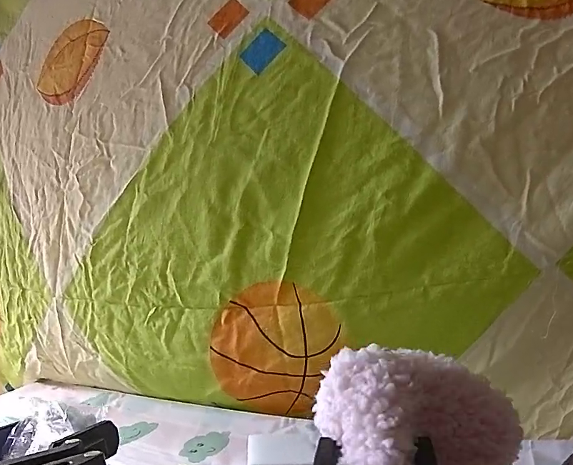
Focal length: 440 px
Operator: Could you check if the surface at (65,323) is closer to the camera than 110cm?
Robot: yes
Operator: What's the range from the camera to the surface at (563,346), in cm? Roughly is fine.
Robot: Roughly 33cm from the viewpoint.
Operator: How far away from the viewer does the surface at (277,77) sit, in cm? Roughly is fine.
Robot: That's 41cm.
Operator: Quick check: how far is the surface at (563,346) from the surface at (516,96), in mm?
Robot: It's about 231mm.
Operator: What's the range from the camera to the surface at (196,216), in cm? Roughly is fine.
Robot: It's roughly 44cm from the lens.
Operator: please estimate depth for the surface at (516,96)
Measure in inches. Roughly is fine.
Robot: The camera is 13in from the surface at (516,96).
